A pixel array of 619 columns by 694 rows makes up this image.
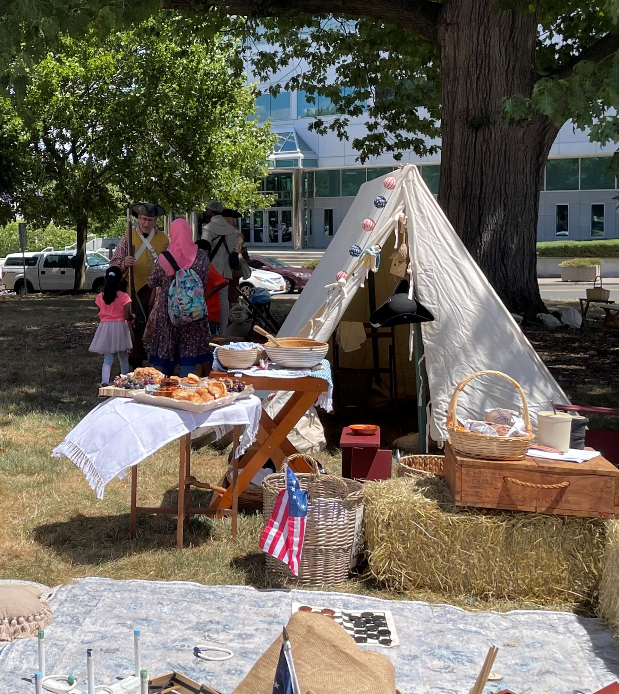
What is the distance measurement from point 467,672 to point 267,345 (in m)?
2.26

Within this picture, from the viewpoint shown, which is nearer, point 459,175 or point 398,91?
point 459,175

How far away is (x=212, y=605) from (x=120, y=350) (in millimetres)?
4489

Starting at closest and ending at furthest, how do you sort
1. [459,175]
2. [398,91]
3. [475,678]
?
[475,678] → [459,175] → [398,91]

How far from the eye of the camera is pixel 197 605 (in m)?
3.92

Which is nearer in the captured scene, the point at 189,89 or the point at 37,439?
the point at 37,439

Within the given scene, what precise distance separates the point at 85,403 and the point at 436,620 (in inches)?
212

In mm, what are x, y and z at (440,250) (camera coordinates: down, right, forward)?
(-711, 968, 6020)

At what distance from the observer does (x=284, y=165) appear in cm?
3756

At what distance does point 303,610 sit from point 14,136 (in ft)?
67.7

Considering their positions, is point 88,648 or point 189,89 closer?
point 88,648

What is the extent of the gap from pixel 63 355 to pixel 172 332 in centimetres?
548

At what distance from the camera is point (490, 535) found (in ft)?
13.4

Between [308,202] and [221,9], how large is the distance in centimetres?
2889

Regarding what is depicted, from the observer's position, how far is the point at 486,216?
10.4 metres

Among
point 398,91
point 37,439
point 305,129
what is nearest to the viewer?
point 37,439

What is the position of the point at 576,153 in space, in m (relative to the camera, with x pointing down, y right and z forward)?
(-7.83, 10.83, 33.06)

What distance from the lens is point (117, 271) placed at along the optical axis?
7.82 metres

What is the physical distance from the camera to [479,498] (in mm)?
4098

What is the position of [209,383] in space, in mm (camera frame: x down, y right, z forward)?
(203, -559, 4570)

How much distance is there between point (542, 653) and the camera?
3555mm

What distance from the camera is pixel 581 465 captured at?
411 centimetres

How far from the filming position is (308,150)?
3744 centimetres
